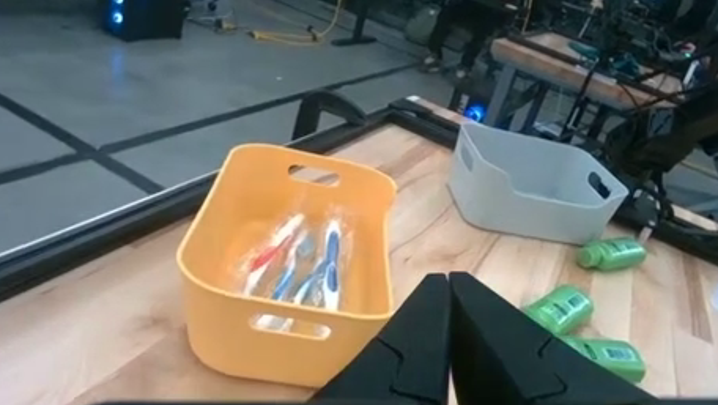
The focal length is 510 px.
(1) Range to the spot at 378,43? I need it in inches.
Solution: Around 199.3 inches.
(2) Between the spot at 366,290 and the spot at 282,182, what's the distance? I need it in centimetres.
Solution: Around 13.1 centimetres.
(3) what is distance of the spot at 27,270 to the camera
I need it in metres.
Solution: Around 0.376 metres.
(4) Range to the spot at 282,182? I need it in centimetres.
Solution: Around 48.1 centimetres.
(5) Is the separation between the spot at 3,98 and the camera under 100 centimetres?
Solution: No.
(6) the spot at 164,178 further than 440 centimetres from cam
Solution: No.
